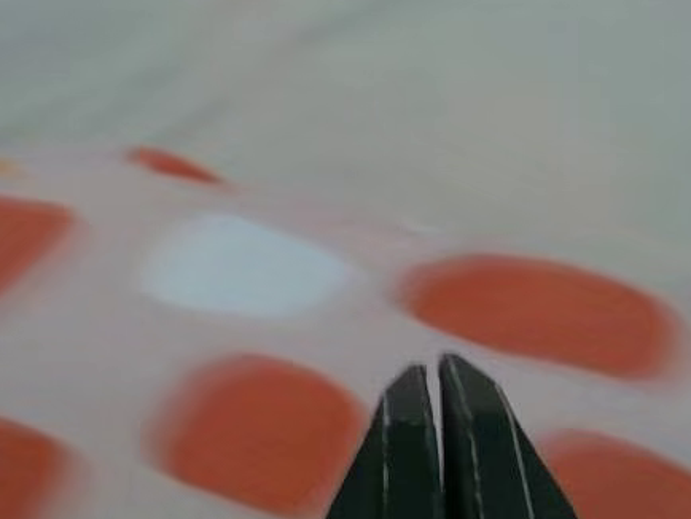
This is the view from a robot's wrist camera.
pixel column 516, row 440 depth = 0.081 meters.
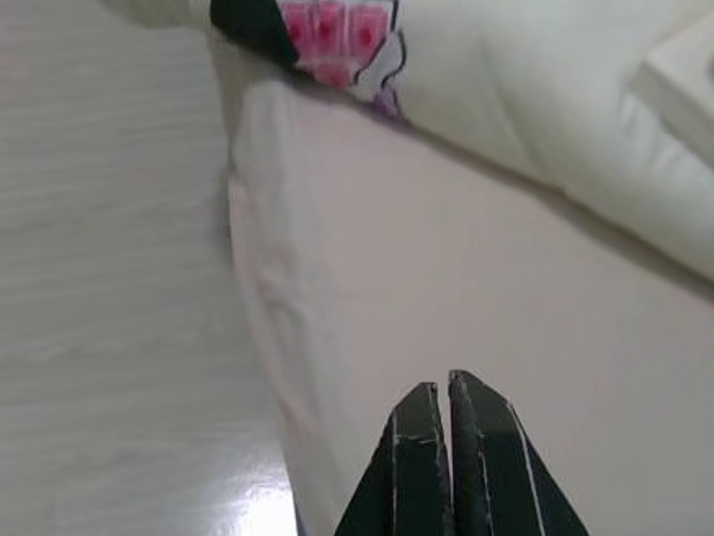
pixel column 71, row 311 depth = 0.851 meters.
